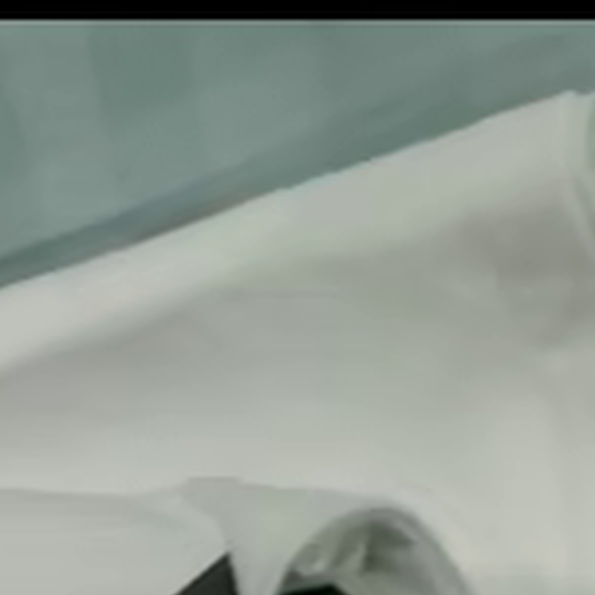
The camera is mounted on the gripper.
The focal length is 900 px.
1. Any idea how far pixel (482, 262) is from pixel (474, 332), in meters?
0.015m
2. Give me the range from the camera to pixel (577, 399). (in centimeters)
17.8cm
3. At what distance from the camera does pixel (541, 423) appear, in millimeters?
181mm
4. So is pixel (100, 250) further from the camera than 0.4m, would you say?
No
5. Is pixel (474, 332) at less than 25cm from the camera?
Yes
